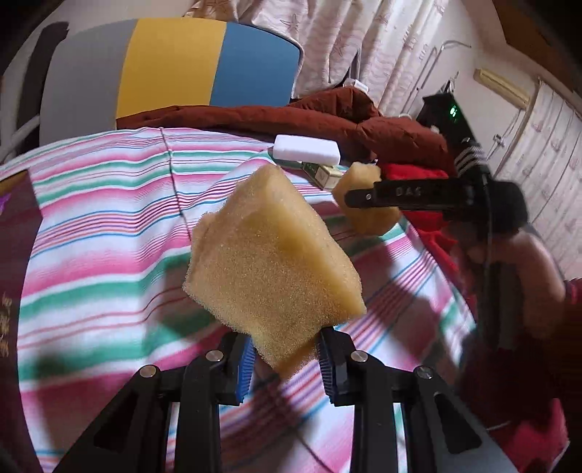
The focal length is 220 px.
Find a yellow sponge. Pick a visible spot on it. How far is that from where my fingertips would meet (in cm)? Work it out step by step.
Where the fingertips would meet: at (285, 312), depth ≈ 13.1 cm
Yellow sponge: at (273, 269), depth ≈ 9.3 cm
Ahead = object depth − fingertip depth = 9.3 − 13.1 = -3.8 cm
Right of the fingertips ≈ -0.5 cm
Down from the fingertips ≈ -2.9 cm
Total distance = √(ahead² + right² + down²) = √((-3.8)² + (-0.5)² + (-2.9)²) = 4.8 cm
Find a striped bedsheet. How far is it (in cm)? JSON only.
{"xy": [102, 225], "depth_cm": 13.5}
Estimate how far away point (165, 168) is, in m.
0.209
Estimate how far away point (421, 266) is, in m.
0.247
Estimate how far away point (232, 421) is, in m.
0.085
